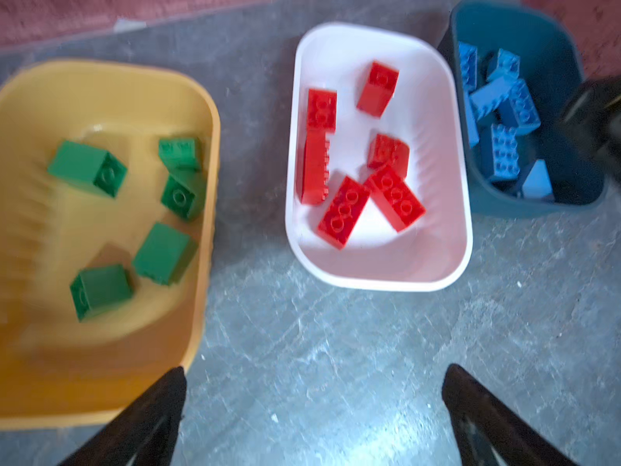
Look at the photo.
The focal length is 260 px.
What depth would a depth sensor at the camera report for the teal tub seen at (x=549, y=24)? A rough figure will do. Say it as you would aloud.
thirty-one centimetres

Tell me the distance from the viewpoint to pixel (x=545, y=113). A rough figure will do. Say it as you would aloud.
thirty-three centimetres

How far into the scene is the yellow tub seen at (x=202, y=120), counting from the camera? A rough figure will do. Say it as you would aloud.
twenty-five centimetres

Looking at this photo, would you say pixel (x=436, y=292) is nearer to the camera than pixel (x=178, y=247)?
no

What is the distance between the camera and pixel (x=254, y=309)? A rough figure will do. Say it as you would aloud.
twenty-five centimetres

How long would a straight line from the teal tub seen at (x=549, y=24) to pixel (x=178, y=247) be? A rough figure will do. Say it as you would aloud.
forty-eight centimetres

